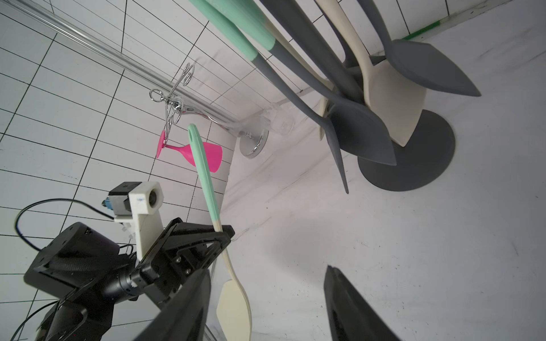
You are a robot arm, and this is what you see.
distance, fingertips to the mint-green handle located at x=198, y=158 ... 0.159 meters.
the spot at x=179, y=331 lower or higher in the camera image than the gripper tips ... Lower.
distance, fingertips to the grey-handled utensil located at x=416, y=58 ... 0.253 meters.
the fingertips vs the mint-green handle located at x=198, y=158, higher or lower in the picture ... Lower.
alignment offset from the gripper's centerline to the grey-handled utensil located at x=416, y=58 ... Right: 0.160 meters, then up: 0.097 meters.
